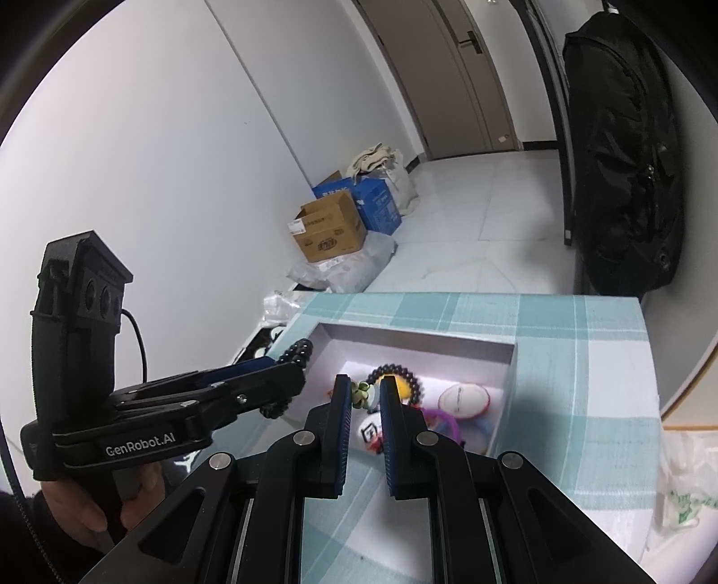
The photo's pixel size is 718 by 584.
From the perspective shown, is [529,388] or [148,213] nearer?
[529,388]

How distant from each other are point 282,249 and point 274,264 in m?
0.082

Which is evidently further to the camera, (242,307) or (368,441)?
(242,307)

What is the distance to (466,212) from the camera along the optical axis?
1293mm

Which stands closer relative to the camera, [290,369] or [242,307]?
[290,369]

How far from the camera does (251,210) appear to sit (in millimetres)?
1029

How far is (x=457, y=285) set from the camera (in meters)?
0.949

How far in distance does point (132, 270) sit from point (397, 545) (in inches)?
39.39

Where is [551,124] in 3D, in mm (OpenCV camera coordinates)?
(1445, -1455, 1408)

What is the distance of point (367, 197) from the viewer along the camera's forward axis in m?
1.212

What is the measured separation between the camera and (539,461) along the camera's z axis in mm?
146

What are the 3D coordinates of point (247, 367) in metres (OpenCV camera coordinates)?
(-0.081, 0.039, 0.176)

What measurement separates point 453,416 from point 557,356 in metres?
0.107

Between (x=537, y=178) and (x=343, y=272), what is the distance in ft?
4.365

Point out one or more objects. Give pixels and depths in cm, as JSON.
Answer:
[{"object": "small green charm", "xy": [359, 394], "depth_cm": 12.6}]

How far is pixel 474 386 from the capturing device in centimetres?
21.0

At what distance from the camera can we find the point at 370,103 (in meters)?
1.623

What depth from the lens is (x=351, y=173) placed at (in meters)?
1.338
